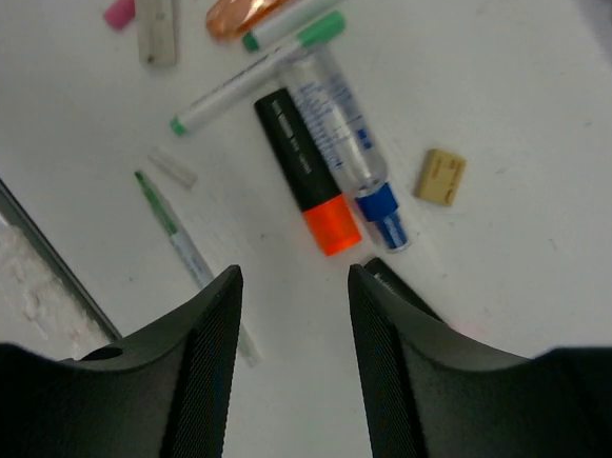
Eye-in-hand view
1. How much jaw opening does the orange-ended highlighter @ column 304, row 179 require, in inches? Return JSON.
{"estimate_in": 1.0}
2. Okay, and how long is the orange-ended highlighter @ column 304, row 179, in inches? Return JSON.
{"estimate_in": 4.1}
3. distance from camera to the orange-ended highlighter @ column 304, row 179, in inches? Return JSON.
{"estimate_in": 9.8}
